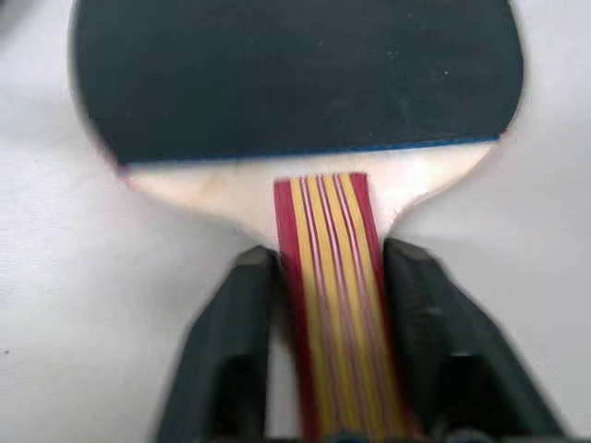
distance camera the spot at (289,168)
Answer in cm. 10 cm
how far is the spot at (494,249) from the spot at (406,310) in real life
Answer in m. 0.06 m
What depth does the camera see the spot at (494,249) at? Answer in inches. 4 in
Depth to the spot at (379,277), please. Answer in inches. 3 in
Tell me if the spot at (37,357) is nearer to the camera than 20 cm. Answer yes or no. yes
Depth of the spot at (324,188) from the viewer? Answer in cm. 10 cm
